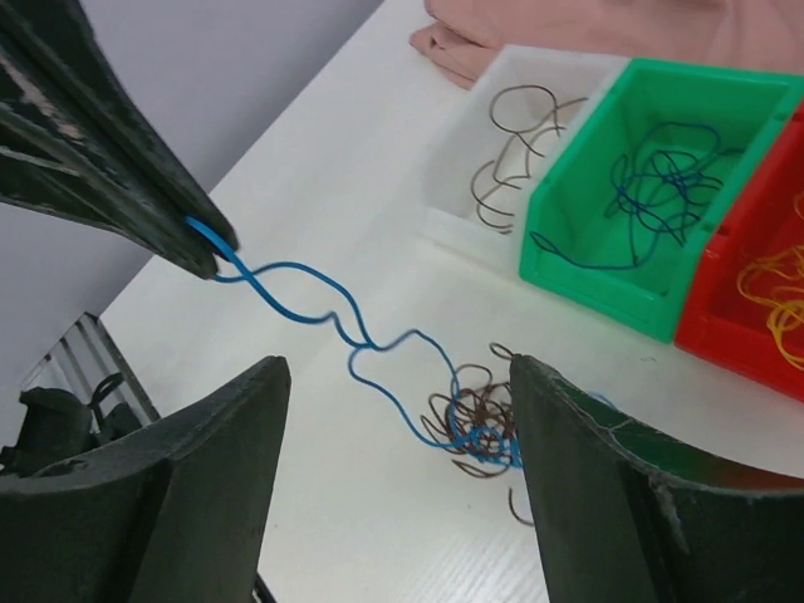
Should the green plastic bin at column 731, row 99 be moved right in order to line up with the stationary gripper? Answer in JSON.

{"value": false}

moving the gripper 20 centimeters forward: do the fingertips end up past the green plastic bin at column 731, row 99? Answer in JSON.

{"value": false}

